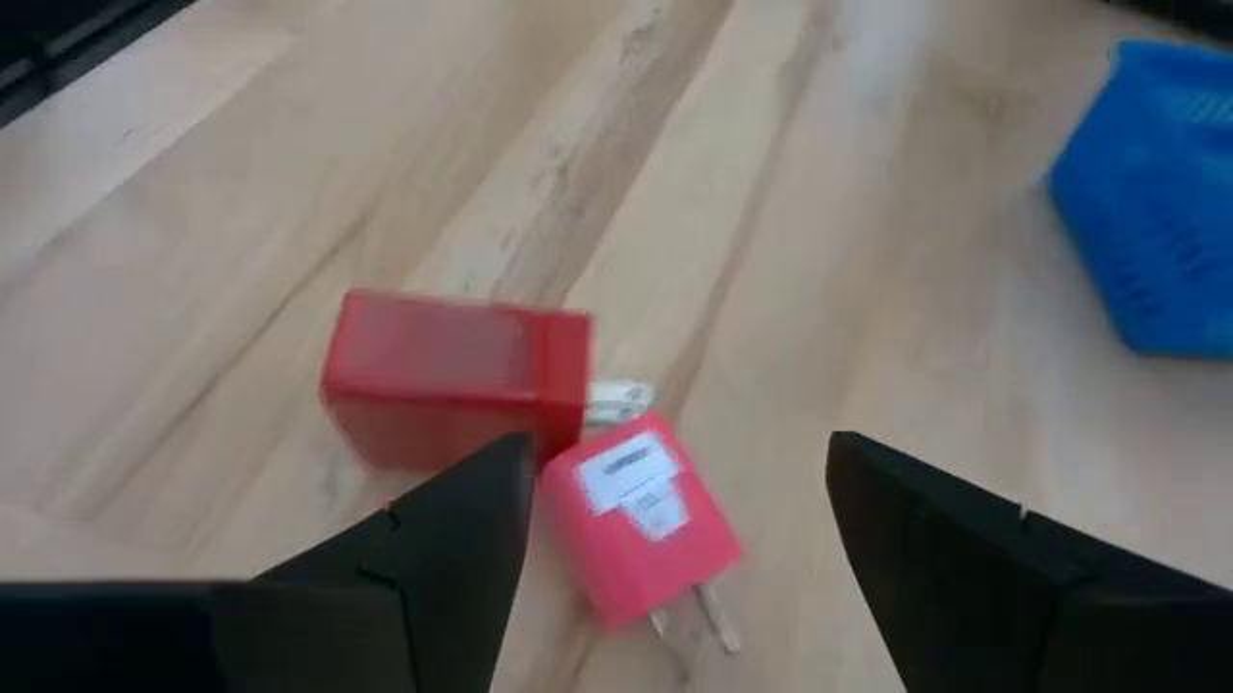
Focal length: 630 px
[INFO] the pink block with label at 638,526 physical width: 1.2 inches.
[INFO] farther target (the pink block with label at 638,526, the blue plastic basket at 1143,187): The blue plastic basket.
